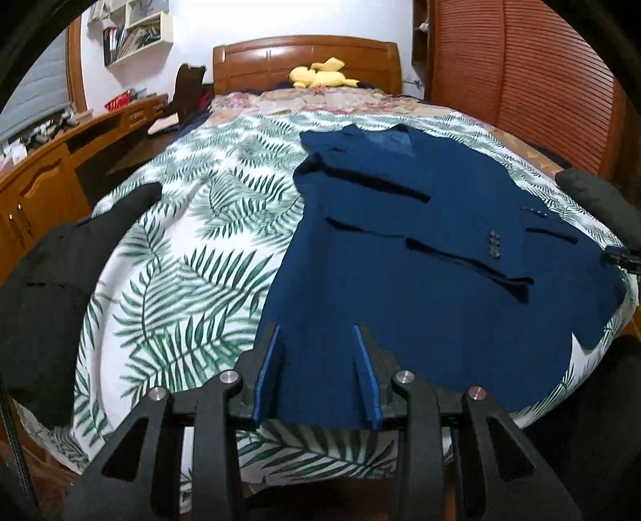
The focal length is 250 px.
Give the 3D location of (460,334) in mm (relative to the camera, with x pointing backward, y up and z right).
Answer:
(-144, -47, 97)

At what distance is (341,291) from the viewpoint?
6.83 inches

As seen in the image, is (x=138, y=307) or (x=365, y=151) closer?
(x=138, y=307)

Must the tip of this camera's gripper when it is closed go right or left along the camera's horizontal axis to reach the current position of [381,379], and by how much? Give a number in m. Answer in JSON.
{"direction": "right", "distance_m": 0.022}

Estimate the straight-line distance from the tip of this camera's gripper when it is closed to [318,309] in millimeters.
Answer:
26

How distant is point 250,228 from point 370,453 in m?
0.246

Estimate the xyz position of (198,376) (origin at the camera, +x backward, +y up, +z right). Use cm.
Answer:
(-12.9, -6.8, -7.5)

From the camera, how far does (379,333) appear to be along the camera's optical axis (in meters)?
0.149

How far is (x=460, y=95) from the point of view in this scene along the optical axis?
41.90 inches

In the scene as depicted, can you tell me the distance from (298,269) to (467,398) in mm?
134

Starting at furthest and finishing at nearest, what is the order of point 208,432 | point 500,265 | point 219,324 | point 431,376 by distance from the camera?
point 500,265 → point 219,324 → point 431,376 → point 208,432

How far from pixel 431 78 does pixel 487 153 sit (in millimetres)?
1302

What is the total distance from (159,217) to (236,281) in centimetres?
16.2

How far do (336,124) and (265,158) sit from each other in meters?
0.379

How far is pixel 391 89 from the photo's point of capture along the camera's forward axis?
1.552m

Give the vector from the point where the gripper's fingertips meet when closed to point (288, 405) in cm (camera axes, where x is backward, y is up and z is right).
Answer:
(2.7, -3.1, -1.4)

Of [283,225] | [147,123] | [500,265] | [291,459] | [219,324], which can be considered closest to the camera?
[291,459]

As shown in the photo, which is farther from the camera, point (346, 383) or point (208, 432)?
point (346, 383)

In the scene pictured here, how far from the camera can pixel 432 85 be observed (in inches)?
50.94

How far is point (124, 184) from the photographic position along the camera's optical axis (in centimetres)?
43.5

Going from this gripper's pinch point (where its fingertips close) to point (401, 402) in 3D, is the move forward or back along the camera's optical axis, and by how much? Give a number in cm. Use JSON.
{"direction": "back", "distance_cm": 6.3}

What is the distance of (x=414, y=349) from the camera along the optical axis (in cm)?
14.0

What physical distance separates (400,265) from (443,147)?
47.0 cm

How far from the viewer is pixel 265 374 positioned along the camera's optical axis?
0.264 feet

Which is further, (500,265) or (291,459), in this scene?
(500,265)

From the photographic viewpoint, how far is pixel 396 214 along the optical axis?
26.6 cm

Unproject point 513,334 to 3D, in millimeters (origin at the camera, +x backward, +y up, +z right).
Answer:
(-141, -52, 151)
